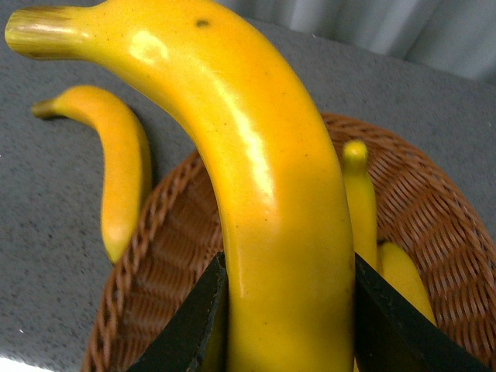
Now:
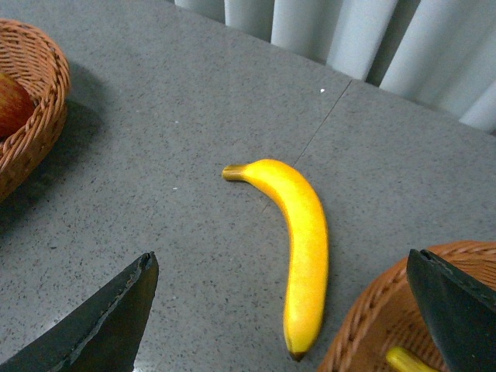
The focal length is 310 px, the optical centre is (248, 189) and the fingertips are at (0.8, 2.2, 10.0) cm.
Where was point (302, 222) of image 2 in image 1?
[112, 136]
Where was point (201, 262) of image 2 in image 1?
[16, 206]
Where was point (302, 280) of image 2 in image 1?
[115, 193]
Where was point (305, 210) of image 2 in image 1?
[115, 126]
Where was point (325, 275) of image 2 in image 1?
[138, 182]
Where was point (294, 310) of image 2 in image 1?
[107, 222]
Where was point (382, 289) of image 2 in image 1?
[180, 176]
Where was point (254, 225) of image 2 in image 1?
[77, 157]
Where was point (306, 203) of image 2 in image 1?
[117, 120]
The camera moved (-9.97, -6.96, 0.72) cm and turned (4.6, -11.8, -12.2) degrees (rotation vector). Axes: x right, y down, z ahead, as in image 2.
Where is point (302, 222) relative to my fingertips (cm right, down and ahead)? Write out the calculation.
In image 1: (112, 136)
Lens distortion: small
Without the rotation = (112, 136) rotated by (-4.6, 11.8, 12.2) degrees = (194, 145)
Disparity in x = 194 - 302 = -108 px
Pixels from centre = 194 - 248 = -54 px
Depth = (focal length * move right - pixels from centre * move ahead) / disparity = (310 * (-9.97) - (-54) * 0.72) / (-108) = (-3090.7 - (-38.88)) / (-108) = -3051.82 / (-108) = 28.3 cm
Right of the camera = (x - centre x) * depth / focal length = (302 - 248) * 28.3 / 310 = 4.9 cm
Down from the camera = (y - centre y) * depth / focal length = (222 - 189) * 28.3 / 310 = 3.0 cm
From the fingertips = (right, down, depth) - fingertips = (4.9, 3.0, 28.3) - (0.8, 2.2, 10.0) = (4.1, 0.8, 18.3) cm
Would the fingertips close on that exact spot? no
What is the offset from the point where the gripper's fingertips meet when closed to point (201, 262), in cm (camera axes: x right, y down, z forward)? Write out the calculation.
In image 1: (16, 206)
Lens distortion: small
Without the rotation = (16, 206) rotated by (-4.6, 11.8, 12.2) degrees = (102, 190)
Disparity in x = 102 - 201 = -99 px
Pixels from centre = 102 - 248 = -146 px
Depth = (focal length * move right - pixels from centre * move ahead) / disparity = (310 * (-9.97) - (-146) * 0.72) / (-99) = (-3090.7 - (-105.12)) / (-99) = -2985.58 / (-99) = 30.2 cm
Right of the camera = (x - centre x) * depth / focal length = (201 - 248) * 30.2 / 310 = -4.6 cm
Down from the camera = (y - centre y) * depth / focal length = (262 - 189) * 30.2 / 310 = 7.1 cm
From the fingertips = (right, down, depth) - fingertips = (-4.6, 7.1, 30.2) - (0.8, 2.2, 10.0) = (-5.4, 4.9, 20.2) cm
Would the fingertips close on that exact spot? no
